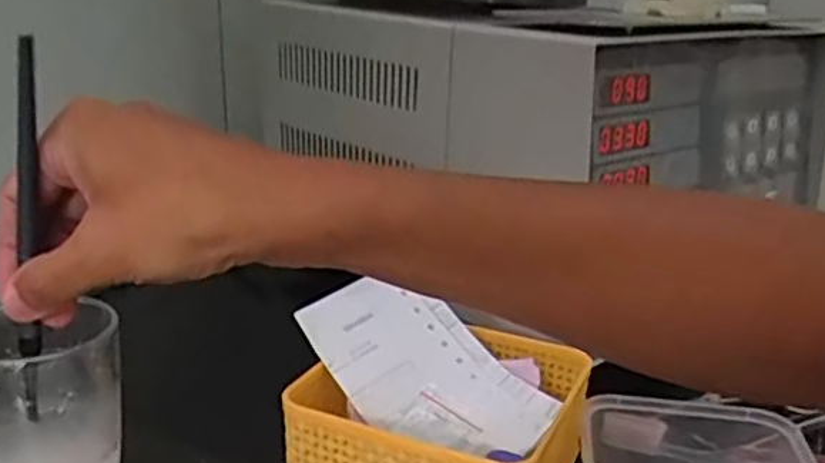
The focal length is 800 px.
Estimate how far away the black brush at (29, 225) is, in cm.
31.4
